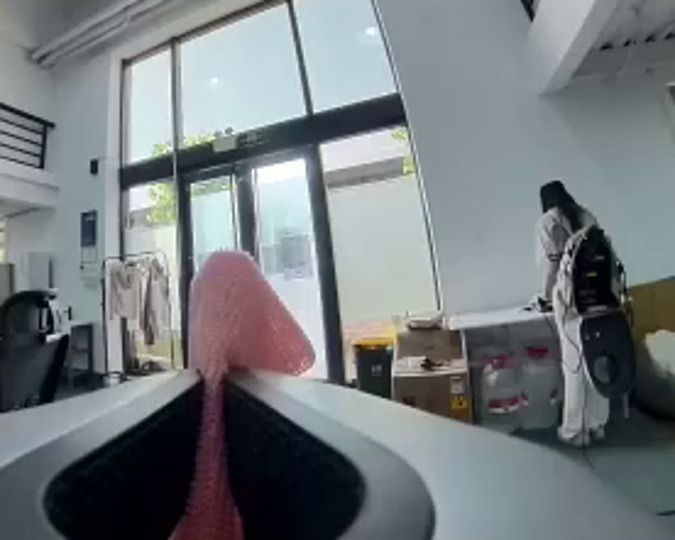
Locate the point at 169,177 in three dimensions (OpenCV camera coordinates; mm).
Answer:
(-1898, -1046, 3868)

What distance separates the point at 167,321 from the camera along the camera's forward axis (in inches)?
133.35

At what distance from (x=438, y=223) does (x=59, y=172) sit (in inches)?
183.21

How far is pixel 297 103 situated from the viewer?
356.6 cm

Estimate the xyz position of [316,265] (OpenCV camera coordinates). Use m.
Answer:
(-0.189, -0.043, 3.534)

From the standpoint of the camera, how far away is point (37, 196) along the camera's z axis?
371.2cm

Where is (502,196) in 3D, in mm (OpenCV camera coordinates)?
(1321, -534, 2966)

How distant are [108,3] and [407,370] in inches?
215.87

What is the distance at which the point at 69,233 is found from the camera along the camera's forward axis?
3842mm

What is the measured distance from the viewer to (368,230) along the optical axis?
11.287ft

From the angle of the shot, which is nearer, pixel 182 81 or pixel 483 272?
pixel 483 272

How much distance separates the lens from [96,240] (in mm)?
3730

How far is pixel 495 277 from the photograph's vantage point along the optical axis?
9.833 ft

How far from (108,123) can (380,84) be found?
10.871ft

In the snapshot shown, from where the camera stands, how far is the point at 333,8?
3.476m

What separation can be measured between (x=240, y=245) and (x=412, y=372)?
6.857 ft

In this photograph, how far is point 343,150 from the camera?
3.490m

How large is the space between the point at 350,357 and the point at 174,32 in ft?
14.226

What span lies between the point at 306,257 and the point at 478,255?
1.488m

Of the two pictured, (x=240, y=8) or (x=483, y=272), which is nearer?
(x=483, y=272)

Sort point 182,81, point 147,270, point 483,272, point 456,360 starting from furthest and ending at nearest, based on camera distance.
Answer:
point 182,81 → point 147,270 → point 483,272 → point 456,360

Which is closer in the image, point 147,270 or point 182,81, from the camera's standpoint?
point 147,270

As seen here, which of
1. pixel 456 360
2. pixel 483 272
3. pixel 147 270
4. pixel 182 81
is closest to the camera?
pixel 456 360
